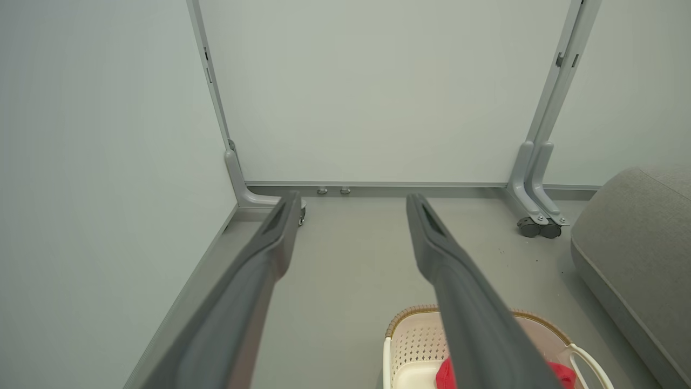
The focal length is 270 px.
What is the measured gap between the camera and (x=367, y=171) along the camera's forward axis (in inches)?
35.58

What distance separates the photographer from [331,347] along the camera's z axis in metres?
0.54

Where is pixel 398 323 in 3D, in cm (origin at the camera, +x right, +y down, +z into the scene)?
(8.3, 22.3, 42.3)

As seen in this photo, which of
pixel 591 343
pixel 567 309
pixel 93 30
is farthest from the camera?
pixel 567 309

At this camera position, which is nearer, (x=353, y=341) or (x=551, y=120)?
(x=353, y=341)

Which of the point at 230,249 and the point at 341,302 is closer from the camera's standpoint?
the point at 341,302

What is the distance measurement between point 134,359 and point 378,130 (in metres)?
0.77

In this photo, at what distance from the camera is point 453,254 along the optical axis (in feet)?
0.25

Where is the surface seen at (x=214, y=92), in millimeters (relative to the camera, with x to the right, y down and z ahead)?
(-341, -240, 670)

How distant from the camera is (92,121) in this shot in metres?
0.35

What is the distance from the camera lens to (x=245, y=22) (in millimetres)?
667

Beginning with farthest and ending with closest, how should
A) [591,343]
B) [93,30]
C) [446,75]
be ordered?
[446,75], [591,343], [93,30]

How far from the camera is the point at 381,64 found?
0.72 metres

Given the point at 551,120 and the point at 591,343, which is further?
the point at 551,120

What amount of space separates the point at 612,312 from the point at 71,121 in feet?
3.26

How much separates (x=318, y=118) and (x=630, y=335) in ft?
2.87

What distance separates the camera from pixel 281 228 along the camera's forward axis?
87mm

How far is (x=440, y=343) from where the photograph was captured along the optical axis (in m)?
0.48

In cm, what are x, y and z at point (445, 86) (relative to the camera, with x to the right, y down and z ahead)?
(28.3, -28.4, 75.5)

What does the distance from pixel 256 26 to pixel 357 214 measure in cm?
62.0

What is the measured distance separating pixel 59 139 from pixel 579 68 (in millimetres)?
1125

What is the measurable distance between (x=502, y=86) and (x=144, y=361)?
1048 mm

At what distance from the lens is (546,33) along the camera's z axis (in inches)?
26.82
